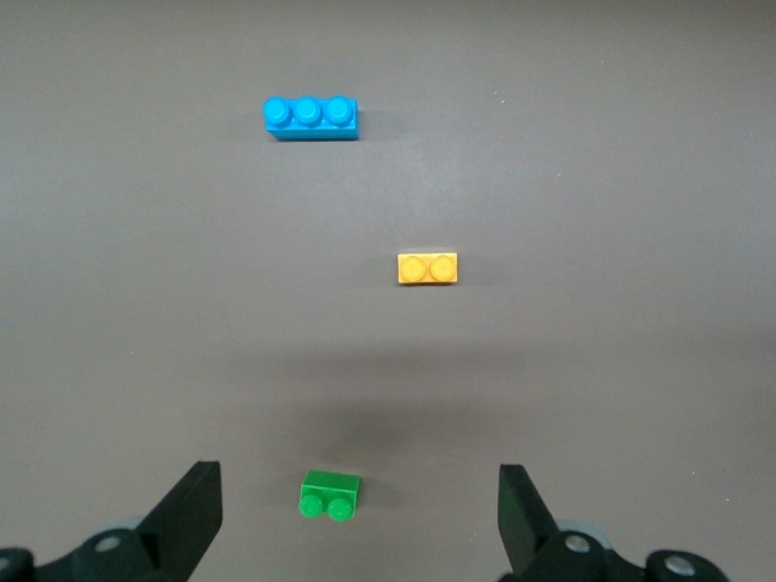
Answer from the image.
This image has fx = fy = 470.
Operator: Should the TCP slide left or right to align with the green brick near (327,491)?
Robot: Left
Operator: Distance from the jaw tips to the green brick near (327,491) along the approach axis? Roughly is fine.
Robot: Around 34 cm
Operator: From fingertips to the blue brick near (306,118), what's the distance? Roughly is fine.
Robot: Around 40 cm
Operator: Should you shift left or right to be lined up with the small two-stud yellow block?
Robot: Right
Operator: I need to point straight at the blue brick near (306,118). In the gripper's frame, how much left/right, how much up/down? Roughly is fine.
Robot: Left by 8 cm, up by 22 cm
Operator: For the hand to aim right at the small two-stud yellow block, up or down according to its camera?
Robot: Up
